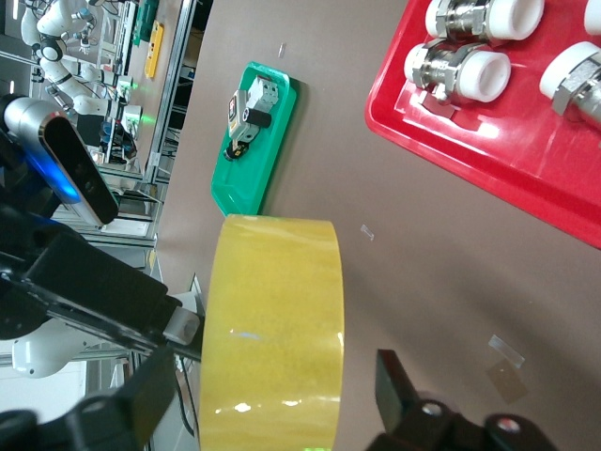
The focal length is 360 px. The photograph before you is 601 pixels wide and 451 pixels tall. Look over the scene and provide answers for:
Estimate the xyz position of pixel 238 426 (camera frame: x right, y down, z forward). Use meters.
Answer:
(-0.027, 0.083, 0.150)

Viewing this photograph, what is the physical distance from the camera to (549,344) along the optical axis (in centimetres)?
28.1

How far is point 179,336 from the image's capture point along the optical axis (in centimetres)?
22.4

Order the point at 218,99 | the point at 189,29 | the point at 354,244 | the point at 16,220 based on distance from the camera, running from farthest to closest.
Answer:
the point at 189,29, the point at 218,99, the point at 354,244, the point at 16,220

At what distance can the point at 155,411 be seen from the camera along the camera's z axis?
0.131 m

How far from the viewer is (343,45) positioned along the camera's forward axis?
563 millimetres

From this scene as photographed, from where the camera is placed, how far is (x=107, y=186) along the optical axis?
0.854 feet

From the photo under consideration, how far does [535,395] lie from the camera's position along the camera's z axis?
0.933 feet

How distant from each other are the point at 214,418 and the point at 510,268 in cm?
27.4

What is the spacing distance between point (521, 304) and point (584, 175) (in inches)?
4.41

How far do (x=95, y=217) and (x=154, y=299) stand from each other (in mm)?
87

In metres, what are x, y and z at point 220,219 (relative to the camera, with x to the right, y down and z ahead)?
(-0.209, -0.019, 0.921)

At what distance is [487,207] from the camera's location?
336 millimetres

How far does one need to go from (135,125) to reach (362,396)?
2.465 m

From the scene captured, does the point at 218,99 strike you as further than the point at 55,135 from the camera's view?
Yes

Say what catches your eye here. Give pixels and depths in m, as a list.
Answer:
- tape (272, 329): 0.155 m

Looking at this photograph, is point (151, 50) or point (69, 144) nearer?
point (69, 144)

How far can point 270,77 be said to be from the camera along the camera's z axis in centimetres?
71.8
